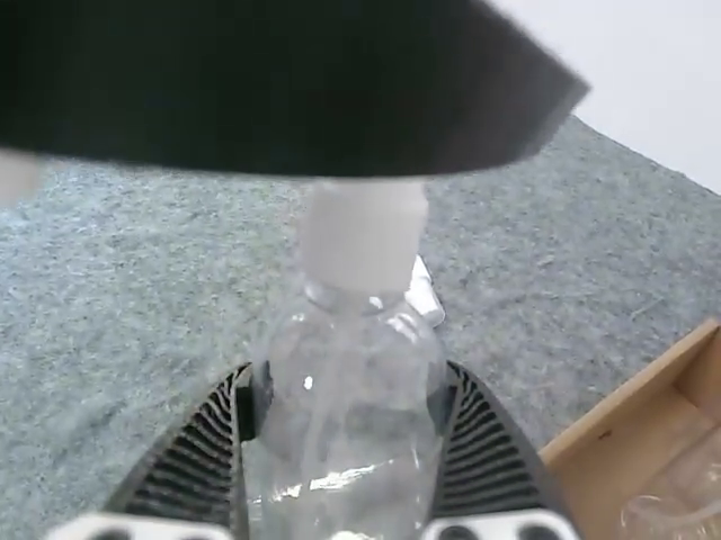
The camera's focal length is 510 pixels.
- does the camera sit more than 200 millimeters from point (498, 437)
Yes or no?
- no
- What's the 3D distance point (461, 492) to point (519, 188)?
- Roughly 397 millimeters.
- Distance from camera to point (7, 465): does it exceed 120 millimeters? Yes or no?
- yes
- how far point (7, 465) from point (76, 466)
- Approximately 31 millimeters.
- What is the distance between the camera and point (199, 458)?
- Its depth is about 92 millimeters.
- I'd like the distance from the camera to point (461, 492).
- About 85 millimeters.
